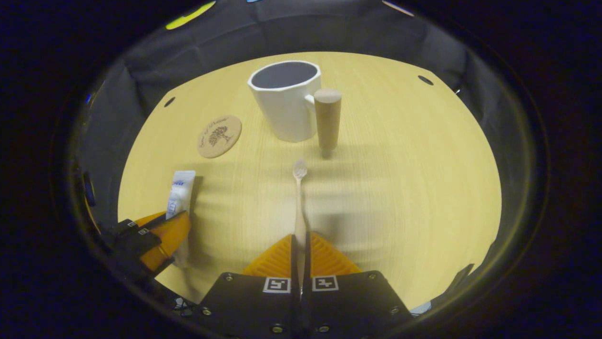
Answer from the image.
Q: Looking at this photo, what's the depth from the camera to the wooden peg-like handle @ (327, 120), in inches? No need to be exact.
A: 5
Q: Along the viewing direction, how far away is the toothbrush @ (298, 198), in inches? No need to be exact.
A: 7
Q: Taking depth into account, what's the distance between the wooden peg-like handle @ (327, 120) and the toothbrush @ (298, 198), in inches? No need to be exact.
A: 4
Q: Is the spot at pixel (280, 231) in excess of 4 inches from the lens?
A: yes
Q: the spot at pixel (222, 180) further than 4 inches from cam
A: yes
